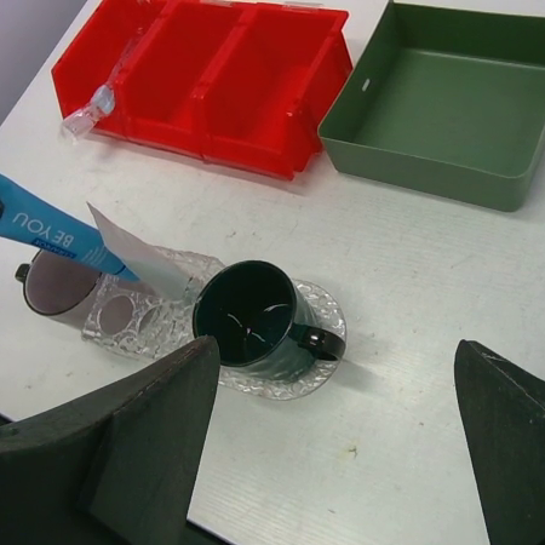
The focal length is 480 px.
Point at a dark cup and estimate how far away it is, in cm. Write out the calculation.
Pixel: (251, 308)
Edges: (216, 276), (300, 374)
Size in pixels = sqrt((300 - 216)^2 + (374 - 276)^2) = 129 px
Real size ≈ 10.8 cm
Distance from the camera = focal length * real size / size in pixels = 480 * 10.8 / 129 = 40.2 cm
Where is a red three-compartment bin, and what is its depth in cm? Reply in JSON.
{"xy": [231, 84], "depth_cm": 52.7}
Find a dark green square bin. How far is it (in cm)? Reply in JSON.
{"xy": [447, 103], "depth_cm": 50.7}
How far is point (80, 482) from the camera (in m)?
0.070
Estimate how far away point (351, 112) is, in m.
0.494
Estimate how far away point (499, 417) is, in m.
0.106
